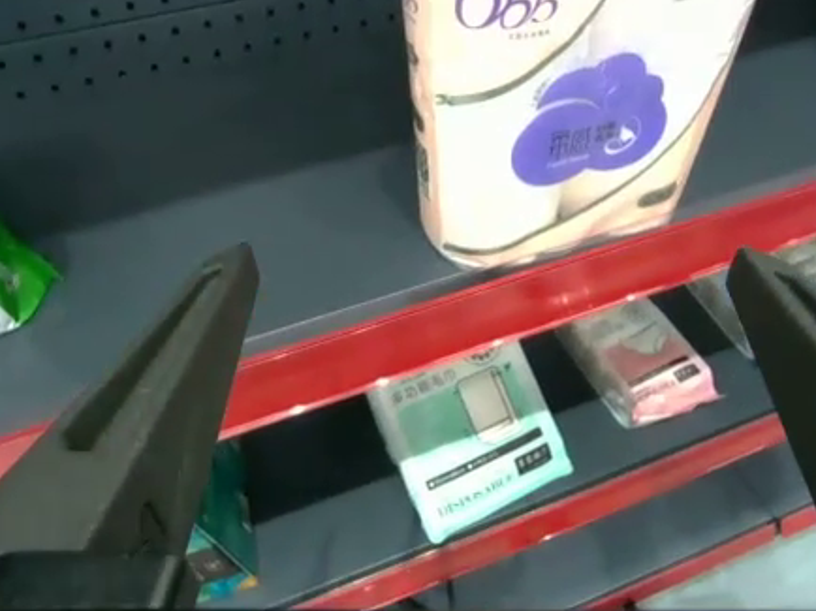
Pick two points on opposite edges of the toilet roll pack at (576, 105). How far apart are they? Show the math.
Real span ≈ 15.0 cm
Edges: (414, 105), (713, 105)
Apparent span = 713 − 414 = 299 px
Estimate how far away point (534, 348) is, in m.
0.80
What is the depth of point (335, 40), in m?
0.50
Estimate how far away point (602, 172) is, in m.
0.32
